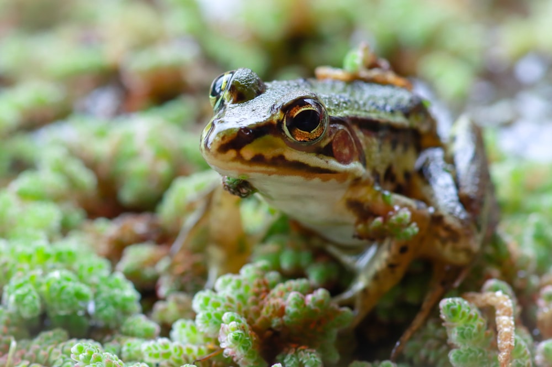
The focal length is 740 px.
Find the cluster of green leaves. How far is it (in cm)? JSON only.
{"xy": [267, 313], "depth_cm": 8.0}
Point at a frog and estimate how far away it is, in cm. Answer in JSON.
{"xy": [357, 175], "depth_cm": 8.3}
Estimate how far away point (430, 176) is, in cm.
9.3
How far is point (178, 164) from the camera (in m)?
0.117
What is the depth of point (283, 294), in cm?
8.2
